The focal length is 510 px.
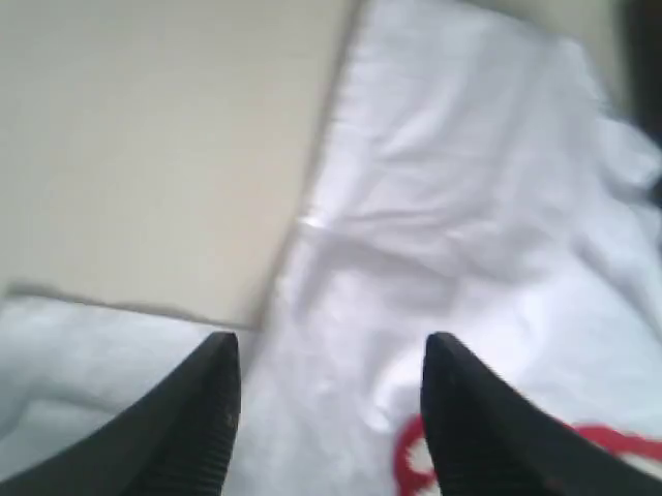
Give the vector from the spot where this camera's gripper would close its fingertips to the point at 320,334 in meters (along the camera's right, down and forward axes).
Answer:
(-0.006, 0.022, 0.148)

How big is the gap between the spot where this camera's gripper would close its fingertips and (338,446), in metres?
0.164

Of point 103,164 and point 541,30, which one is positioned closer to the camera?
point 103,164

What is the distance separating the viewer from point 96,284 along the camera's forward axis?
0.256 m

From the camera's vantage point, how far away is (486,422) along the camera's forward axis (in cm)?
8.0

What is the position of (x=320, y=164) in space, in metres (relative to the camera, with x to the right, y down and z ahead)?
(-0.005, -0.037, 0.297)

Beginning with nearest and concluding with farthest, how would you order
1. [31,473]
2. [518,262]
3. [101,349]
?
[31,473]
[101,349]
[518,262]

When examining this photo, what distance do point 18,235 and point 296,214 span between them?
0.138 meters

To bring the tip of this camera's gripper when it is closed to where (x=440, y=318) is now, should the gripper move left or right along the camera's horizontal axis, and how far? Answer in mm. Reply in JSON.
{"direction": "right", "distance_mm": 63}

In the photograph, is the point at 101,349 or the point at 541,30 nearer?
the point at 101,349

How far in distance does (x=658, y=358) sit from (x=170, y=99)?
349 millimetres

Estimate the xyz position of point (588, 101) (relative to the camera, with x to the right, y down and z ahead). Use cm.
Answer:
(18.5, -9.0, 36.9)

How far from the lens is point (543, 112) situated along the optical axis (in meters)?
0.357

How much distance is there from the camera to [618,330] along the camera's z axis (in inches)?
13.18

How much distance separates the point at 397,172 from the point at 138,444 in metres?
0.260

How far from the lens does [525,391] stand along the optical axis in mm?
302

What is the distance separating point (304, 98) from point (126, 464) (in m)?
0.263

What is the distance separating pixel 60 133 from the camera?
0.871 ft

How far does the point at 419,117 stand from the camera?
330mm

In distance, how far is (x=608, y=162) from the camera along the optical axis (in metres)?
0.359

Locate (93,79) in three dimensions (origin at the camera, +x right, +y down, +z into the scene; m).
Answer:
(-0.127, -0.080, 0.276)

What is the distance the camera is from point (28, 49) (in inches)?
10.65

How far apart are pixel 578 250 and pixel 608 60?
0.468 ft

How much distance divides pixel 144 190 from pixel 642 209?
31.4cm

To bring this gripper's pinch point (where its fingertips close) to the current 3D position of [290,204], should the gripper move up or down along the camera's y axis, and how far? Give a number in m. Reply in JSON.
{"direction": "up", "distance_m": 0.047}

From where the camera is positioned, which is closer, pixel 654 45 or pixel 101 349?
pixel 101 349

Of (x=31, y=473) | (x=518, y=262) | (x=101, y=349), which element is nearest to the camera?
(x=31, y=473)
